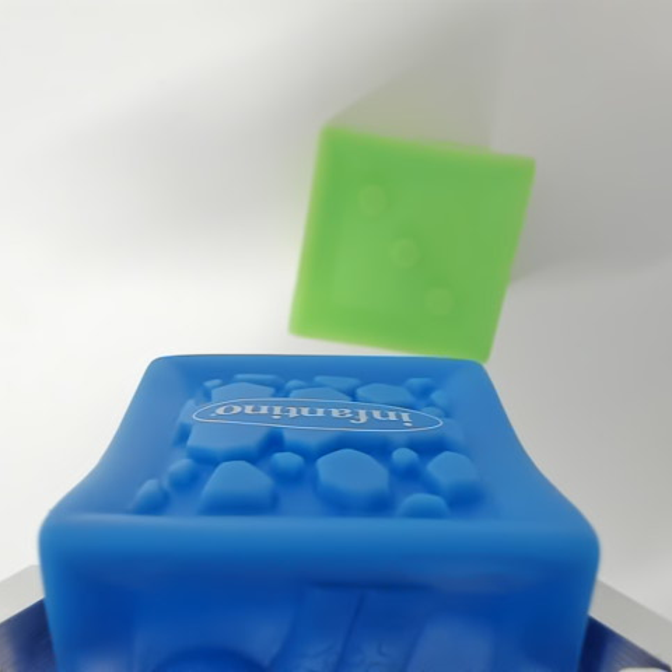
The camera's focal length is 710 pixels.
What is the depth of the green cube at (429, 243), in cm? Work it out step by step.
Actual span: about 5.5 cm
Edges: (305, 223), (513, 258)
Span in the image = sqrt((513 - 305)^2 + (258 - 223)^2) = 211 px
Distance from the camera = focal length * actual span / span in the image = 710 * 5.5 / 211 = 18.5 cm
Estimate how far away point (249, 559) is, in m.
0.071
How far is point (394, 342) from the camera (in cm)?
18.6
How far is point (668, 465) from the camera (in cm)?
25.5
